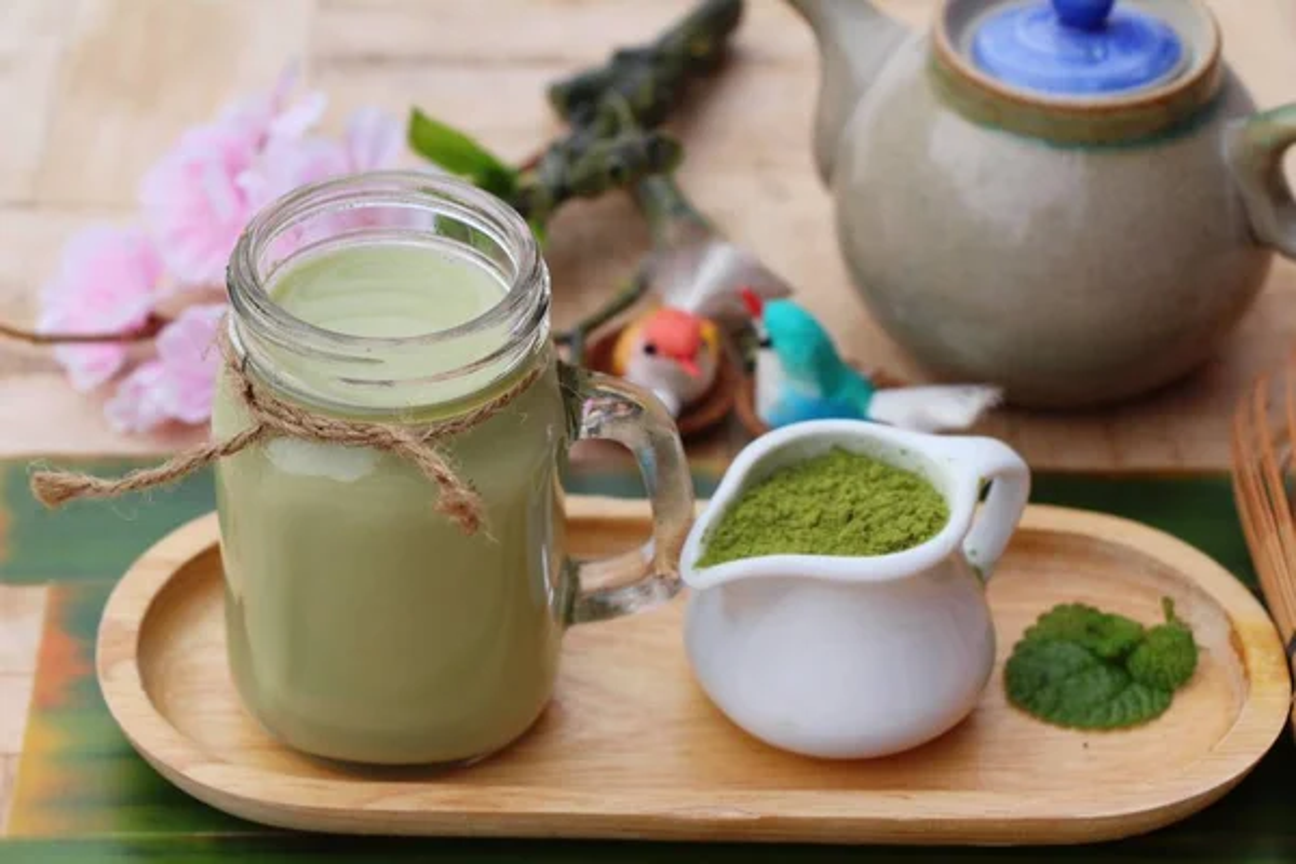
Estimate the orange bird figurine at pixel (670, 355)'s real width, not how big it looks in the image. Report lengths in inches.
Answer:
Edge to edge, the orange bird figurine at pixel (670, 355) spans 1.1 inches.
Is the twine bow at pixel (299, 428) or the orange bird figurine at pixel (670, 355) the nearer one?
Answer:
Looking at the twine bow at pixel (299, 428) and the orange bird figurine at pixel (670, 355), the camera sits closer to the twine bow.
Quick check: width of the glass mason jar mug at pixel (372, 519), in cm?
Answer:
The physical width of the glass mason jar mug at pixel (372, 519) comes out to 10.6 centimeters.
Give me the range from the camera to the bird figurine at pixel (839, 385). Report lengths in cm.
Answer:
The camera sees the bird figurine at pixel (839, 385) at a depth of 81.9 centimeters.
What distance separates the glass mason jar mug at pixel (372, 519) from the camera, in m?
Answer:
From the lens, the glass mason jar mug at pixel (372, 519) is about 0.667 meters away.
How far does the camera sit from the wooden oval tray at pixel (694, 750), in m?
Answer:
In camera coordinates, the wooden oval tray at pixel (694, 750) has a depth of 0.733 meters.
